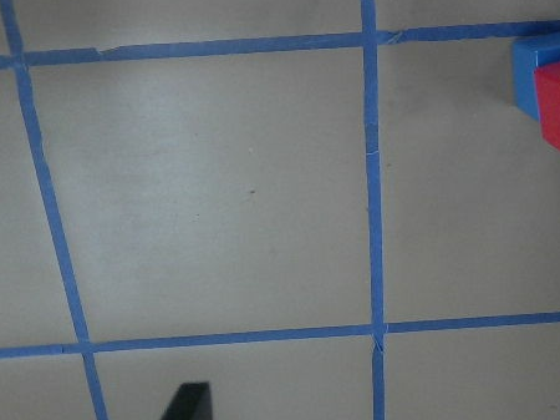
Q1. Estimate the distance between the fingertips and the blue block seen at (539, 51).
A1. 0.272 metres

